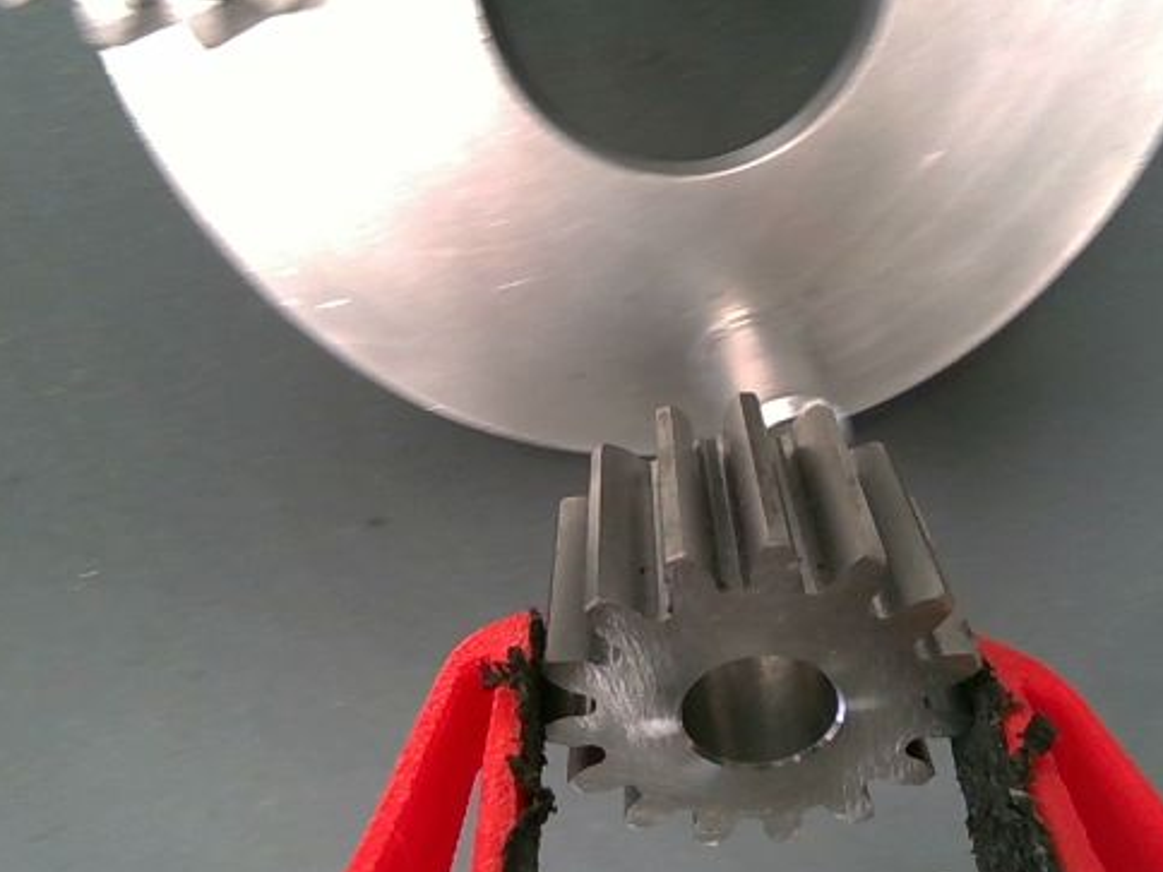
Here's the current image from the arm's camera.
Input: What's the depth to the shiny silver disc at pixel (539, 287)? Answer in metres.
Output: 0.128 m
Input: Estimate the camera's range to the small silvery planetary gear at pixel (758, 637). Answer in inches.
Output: 3.2 in
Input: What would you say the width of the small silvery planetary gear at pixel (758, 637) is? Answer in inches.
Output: 1.4 in
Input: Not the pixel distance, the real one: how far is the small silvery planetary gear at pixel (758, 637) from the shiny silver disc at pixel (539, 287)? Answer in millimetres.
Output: 65 mm
